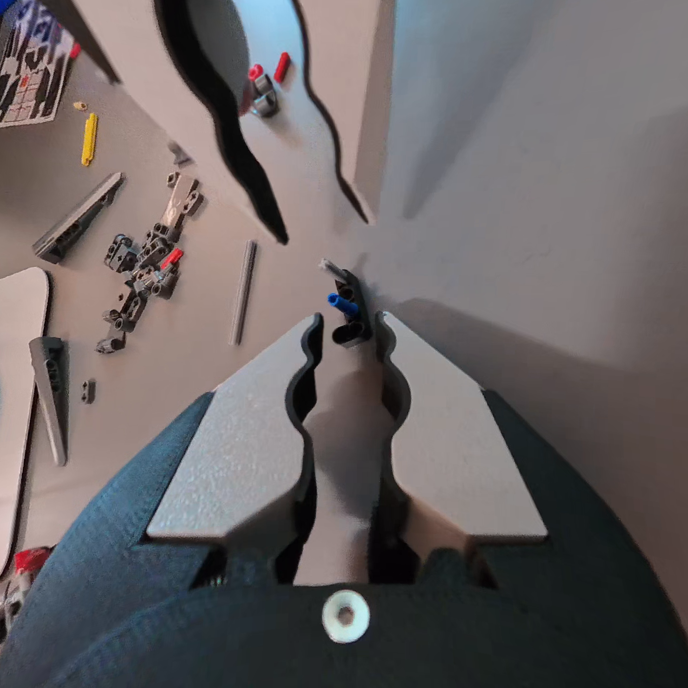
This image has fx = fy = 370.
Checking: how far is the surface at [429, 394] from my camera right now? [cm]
Looks like 9.2 cm.

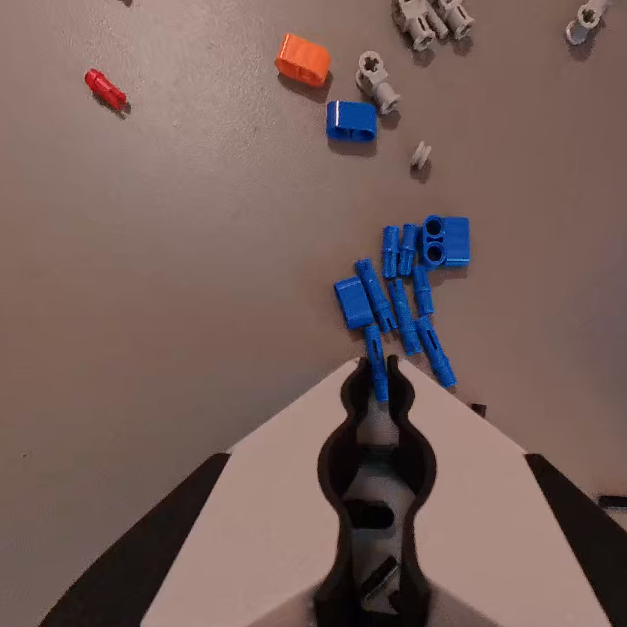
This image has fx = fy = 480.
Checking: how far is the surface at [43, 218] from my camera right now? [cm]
Looks like 16.1 cm.

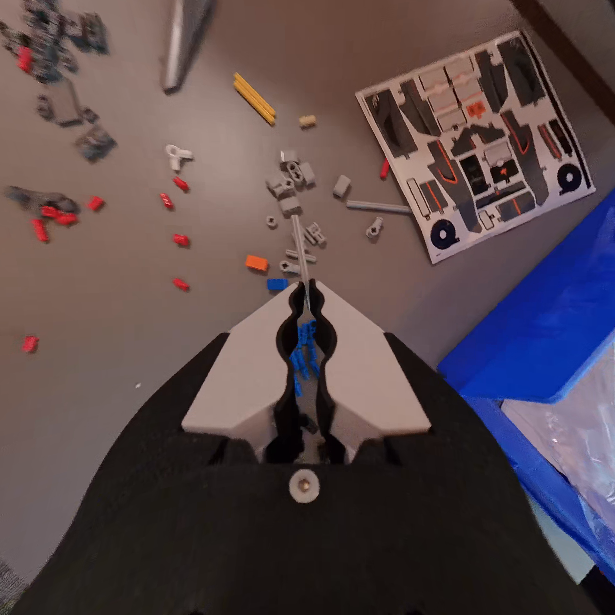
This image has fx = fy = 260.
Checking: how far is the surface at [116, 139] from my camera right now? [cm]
Looks like 19.2 cm.

